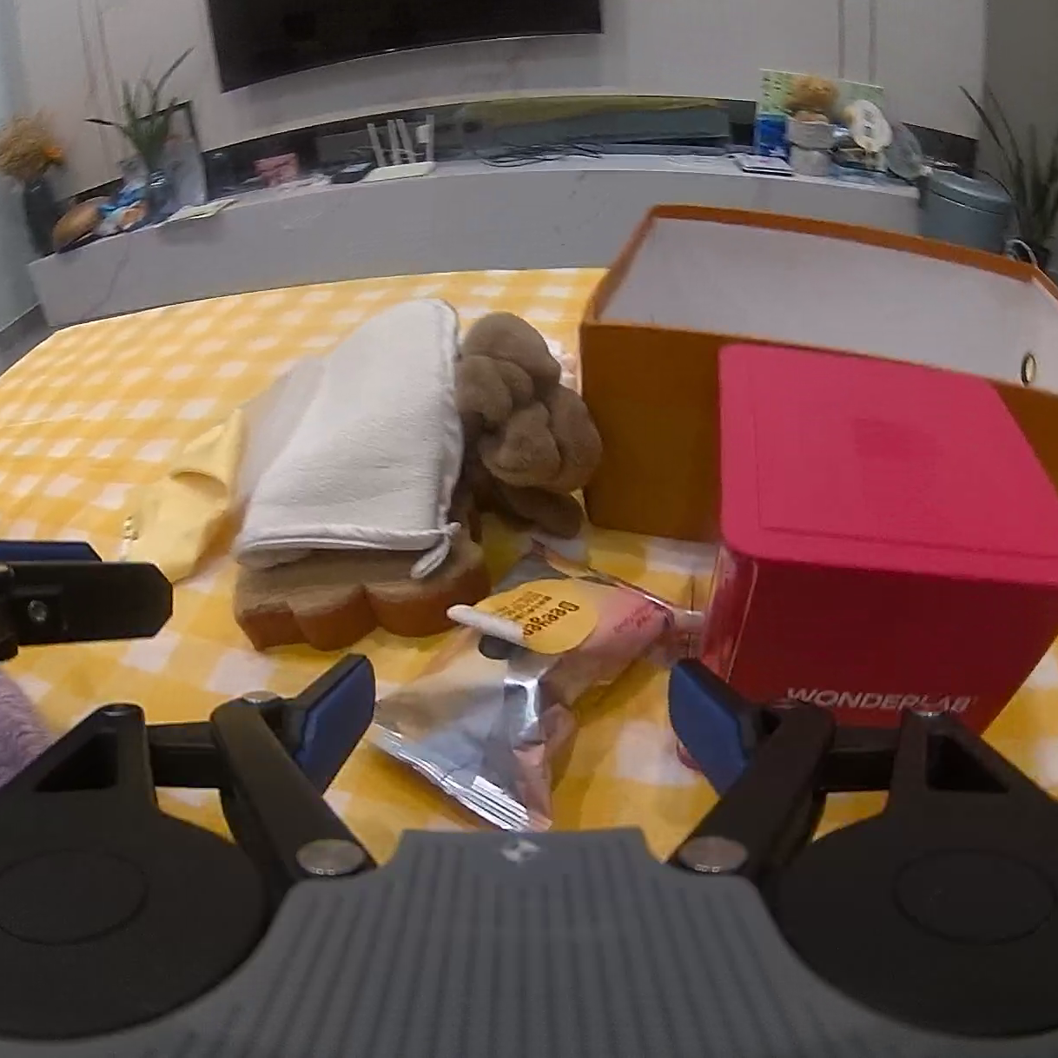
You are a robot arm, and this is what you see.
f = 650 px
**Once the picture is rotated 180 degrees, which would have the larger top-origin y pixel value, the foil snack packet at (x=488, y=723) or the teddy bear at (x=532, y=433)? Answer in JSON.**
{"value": "the teddy bear"}

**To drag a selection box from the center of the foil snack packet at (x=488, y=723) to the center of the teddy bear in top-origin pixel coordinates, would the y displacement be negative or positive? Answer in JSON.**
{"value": "negative"}

